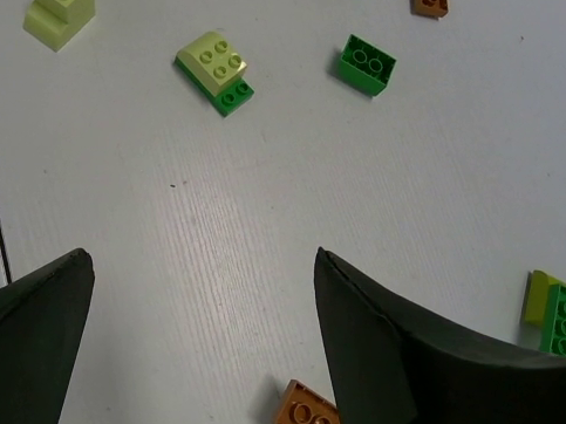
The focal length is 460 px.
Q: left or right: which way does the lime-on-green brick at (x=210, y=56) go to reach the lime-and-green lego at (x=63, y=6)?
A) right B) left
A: B) left
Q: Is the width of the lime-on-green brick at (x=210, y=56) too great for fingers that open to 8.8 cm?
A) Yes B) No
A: B) No
